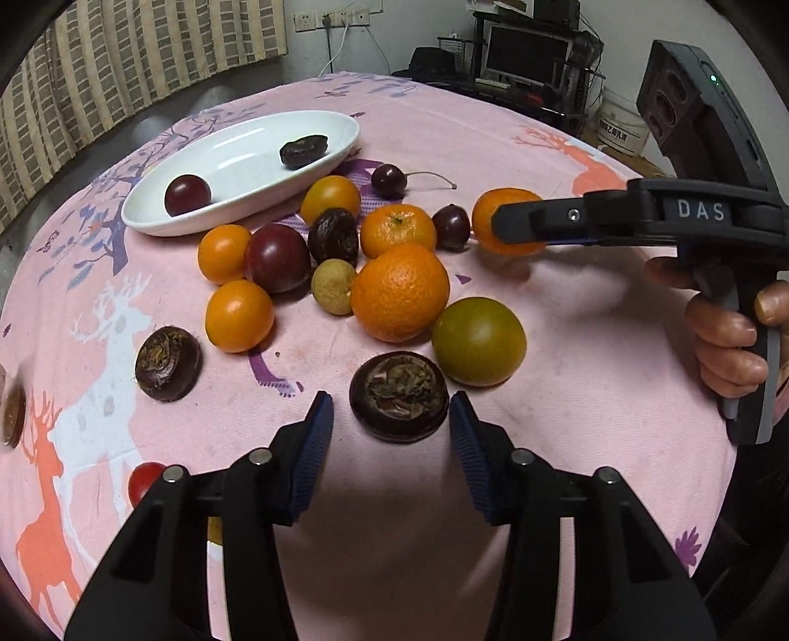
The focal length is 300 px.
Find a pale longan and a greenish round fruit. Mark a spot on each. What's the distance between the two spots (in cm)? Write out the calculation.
Pale longan: at (333, 286), depth ≈ 14.3 cm
Greenish round fruit: at (479, 341), depth ≈ 11.1 cm
Difference across the image ≈ 6.6 cm
Depth difference = 14.3 - 11.1 = 3.2 cm
Total distance = sqrt(difference across the image^2 + depth difference^2) = sqrt(6.6^2 + 3.2^2) = 7.3 cm
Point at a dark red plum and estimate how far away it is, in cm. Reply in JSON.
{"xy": [188, 195], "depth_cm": 18.5}
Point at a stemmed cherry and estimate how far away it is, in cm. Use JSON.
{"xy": [388, 181], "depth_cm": 20.5}
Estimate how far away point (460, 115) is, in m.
0.341
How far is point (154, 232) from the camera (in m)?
0.174
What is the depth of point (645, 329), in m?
0.140
